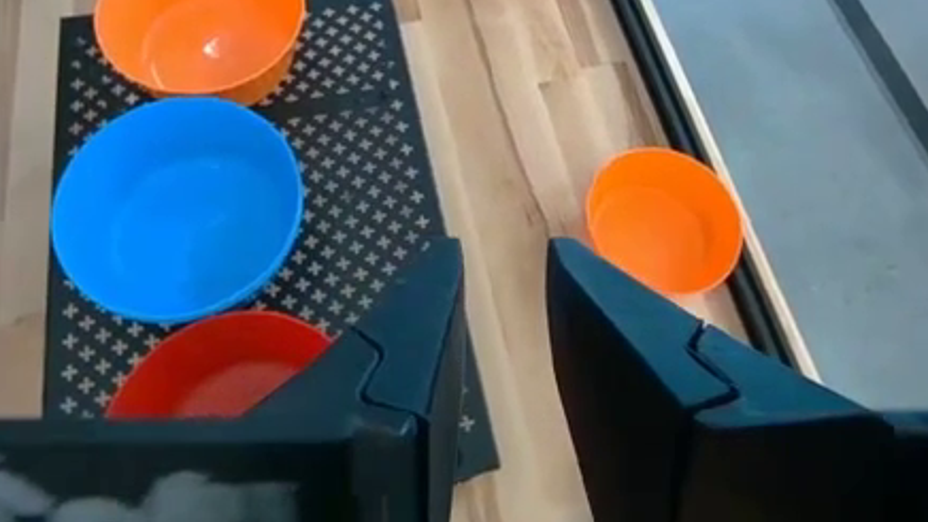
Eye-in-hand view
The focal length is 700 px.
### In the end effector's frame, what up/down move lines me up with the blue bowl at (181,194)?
down by 0.097 m

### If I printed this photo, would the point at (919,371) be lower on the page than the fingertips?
yes

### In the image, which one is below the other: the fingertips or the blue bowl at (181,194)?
the fingertips

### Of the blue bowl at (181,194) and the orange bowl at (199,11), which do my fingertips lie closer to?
the blue bowl

